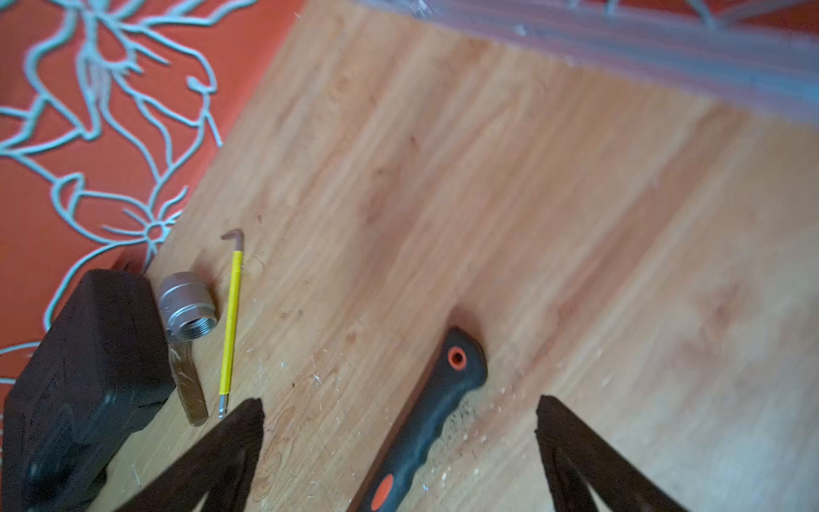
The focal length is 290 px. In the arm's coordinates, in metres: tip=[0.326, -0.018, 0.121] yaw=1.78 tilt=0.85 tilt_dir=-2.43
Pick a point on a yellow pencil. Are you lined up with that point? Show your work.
Yellow pencil: at (232, 328)
Where the gripper would land if it went straight down: (478, 374)
Offset right in the image ≈ -0.263 m
Offset up in the image ≈ 0.025 m
Image right, in the arm's axes = (cos(yaw), sin(yaw)) = (cos(1.78), sin(1.78)) = (-0.208, 0.978)
Image up, in the arm's axes = (-sin(yaw), cos(yaw)) = (-0.978, -0.208)
Move = offset right * image right + offset up * image up = -0.263 * (-0.208, 0.978) + 0.025 * (-0.978, -0.208) = (0.030, -0.262) m
New position = tip + move = (0.326, -0.018) + (0.030, -0.262) = (0.356, -0.280) m
Length of the move = sqrt(0.030^2 + (-0.262)^2) = 0.264 m
Lined up (within 0.02 m)? 0.264 >= 0.02, so no
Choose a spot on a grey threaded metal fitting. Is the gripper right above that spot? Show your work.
Grey threaded metal fitting: at (189, 305)
Where the gripper would land if it went straight down: (478, 374)
Offset right in the image ≈ -0.292 m
Offset up in the image ≈ 0.047 m
Image right, in the arm's axes = (cos(yaw), sin(yaw)) = (cos(1.78), sin(1.78)) = (-0.208, 0.978)
Image up, in the arm's axes = (-sin(yaw), cos(yaw)) = (-0.978, -0.208)
Move = offset right * image right + offset up * image up = -0.292 * (-0.208, 0.978) + 0.047 * (-0.978, -0.208) = (0.015, -0.295) m
New position = tip + move = (0.326, -0.018) + (0.015, -0.295) = (0.341, -0.313) m
Length of the move = sqrt(0.015^2 + (-0.295)^2) = 0.295 m
Lined up (within 0.02 m)? 0.295 >= 0.02, so no
